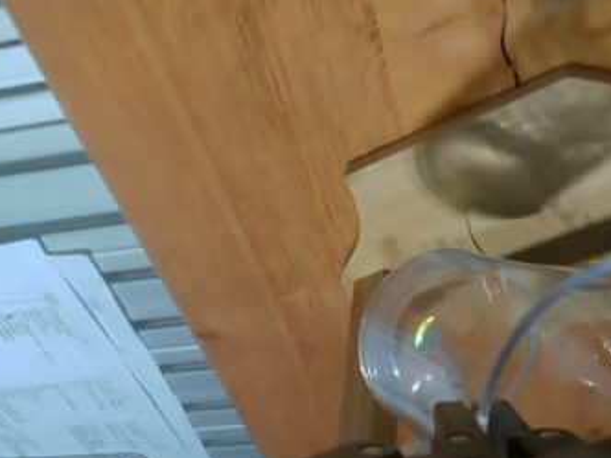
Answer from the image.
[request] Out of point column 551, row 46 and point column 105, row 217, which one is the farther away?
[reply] Point column 105, row 217.
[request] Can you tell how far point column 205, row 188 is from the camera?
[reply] 447 mm.
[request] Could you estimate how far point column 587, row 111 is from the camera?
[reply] 375 mm.
